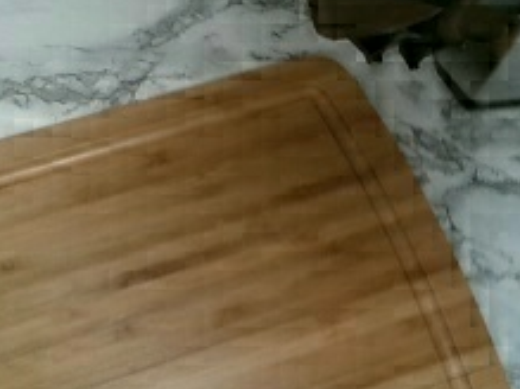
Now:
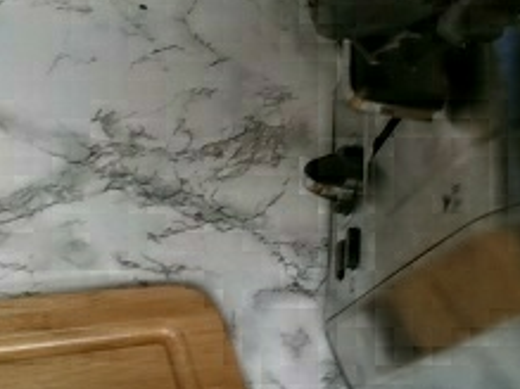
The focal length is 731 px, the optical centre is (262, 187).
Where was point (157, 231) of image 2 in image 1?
[278, 29]
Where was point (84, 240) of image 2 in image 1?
[223, 47]
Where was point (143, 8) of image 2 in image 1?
out of view
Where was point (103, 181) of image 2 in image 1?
[224, 0]
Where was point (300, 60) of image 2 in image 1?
out of view
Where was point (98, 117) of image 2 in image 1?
out of view
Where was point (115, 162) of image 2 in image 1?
out of view
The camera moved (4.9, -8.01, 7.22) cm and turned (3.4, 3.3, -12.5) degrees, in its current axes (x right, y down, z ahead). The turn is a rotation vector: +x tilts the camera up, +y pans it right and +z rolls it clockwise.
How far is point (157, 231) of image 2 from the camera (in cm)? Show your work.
Same point in image 1: (278, 29)
Lens distortion: small
With the camera's turn undone = (278, 29) rotated by (-3.4, -3.3, 12.5) degrees = (265, 76)
Parallax in y = 76 − 231 = -155 px
Pixels from centre = 76 − 187 = -111 px
Depth = (focal length × move down − pixels from centre × move ahead) ÷ parallax = (731 × (-8.01) − (-111) × 7.22) ÷ (-155) = (-5855.31 − (-801.42)) ÷ (-155) = -5053.89 ÷ (-155) = 32.6 cm
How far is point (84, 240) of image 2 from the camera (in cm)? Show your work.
Same point in image 1: (223, 47)
Lens distortion: small
With the camera's turn undone = (223, 47) rotated by (-3.4, -3.3, 12.5) degrees = (208, 81)
Parallax in y = 81 − 240 = -159 px
Pixels from centre = 81 − 187 = -106 px
Depth = (focal length × move down − pixels from centre × move ahead) ÷ parallax = (731 × (-8.01) − (-106) × 7.22) ÷ (-159) = (-5855.31 − (-765.32)) ÷ (-159) = -5089.99 ÷ (-159) = 32.0 cm
